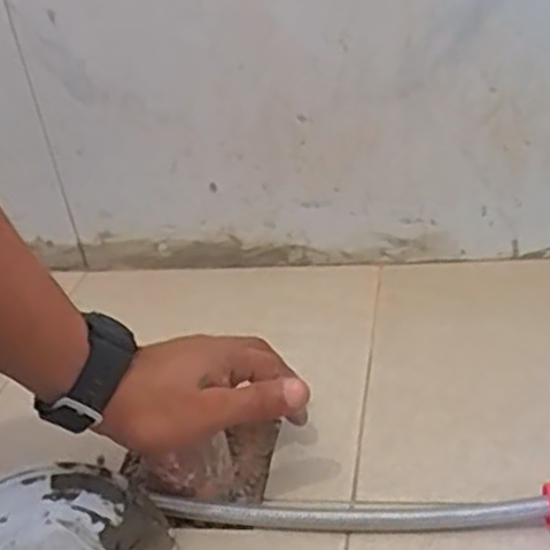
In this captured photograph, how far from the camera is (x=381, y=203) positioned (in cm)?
71.7

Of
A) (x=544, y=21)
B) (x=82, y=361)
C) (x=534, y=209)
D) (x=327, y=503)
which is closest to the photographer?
(x=82, y=361)

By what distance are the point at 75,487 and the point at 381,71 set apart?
413 mm

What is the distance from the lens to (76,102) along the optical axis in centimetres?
73.9

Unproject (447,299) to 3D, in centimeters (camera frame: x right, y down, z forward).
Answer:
(15.2, 2.2, 67.0)

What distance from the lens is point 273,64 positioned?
26.71 inches

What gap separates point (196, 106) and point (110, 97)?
3.22 inches

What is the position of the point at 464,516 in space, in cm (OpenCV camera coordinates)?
(11.4, 14.5, 45.0)

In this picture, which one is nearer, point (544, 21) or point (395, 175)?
point (544, 21)

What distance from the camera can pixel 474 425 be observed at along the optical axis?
20.74 inches

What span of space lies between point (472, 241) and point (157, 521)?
400 mm

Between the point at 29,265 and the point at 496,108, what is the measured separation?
41.5 centimetres

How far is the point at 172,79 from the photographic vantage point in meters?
0.71

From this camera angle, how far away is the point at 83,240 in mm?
800

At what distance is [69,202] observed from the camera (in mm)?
786

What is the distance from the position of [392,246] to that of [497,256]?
3.93 inches

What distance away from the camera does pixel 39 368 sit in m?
0.43

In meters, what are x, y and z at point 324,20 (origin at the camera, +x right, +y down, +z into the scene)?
(0.042, -0.212, 0.653)

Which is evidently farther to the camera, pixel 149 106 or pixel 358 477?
pixel 149 106

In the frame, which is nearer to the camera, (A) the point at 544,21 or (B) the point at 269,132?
(A) the point at 544,21

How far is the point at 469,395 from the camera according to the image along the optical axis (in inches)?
21.79

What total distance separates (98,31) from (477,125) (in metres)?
0.34

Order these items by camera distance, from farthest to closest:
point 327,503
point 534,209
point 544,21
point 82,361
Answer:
point 534,209 > point 544,21 > point 327,503 > point 82,361
